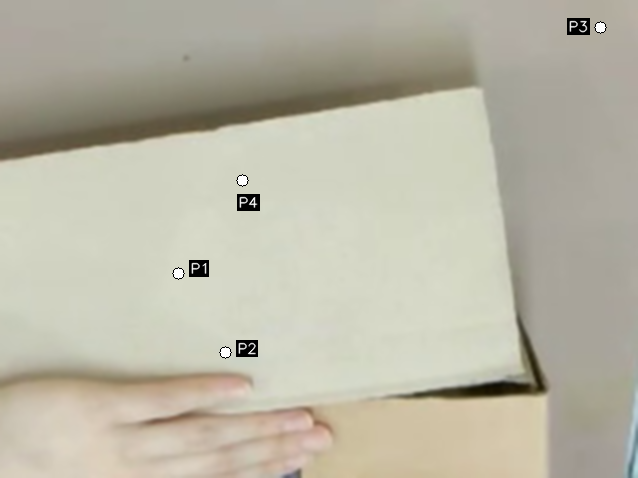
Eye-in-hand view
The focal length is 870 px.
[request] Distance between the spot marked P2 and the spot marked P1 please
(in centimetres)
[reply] 4.1 cm
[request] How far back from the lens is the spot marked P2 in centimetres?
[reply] 37.1 cm
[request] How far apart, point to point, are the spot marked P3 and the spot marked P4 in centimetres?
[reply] 18.7 cm
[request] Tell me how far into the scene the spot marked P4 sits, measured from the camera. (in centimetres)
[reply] 35.4 cm
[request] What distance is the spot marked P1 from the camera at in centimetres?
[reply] 36.4 cm
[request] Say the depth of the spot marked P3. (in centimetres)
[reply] 38.6 cm
